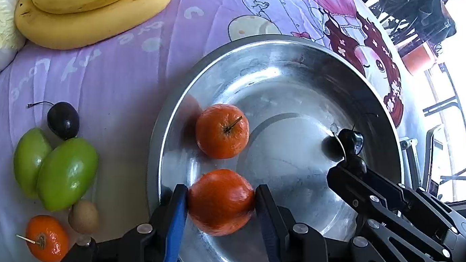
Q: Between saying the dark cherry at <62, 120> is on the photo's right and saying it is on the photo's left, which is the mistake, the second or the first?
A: the first
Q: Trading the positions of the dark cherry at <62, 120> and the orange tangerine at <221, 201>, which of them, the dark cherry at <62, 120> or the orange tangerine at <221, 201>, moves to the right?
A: the dark cherry
